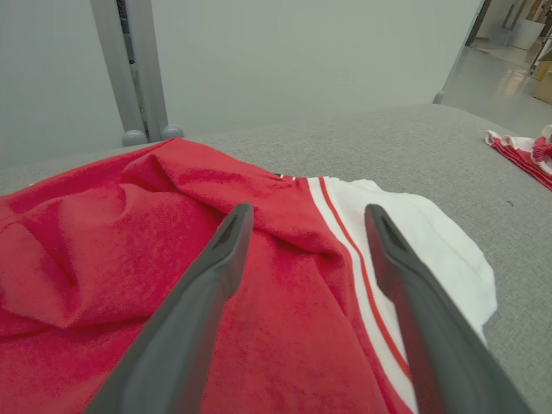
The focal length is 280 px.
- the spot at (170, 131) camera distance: 55.8 centimeters.
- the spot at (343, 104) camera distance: 75.4 centimeters.
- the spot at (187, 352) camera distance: 6.4 centimeters.
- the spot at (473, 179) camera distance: 28.8 centimeters.
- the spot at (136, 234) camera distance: 14.3 centimeters.
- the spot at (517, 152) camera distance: 32.5 centimeters.
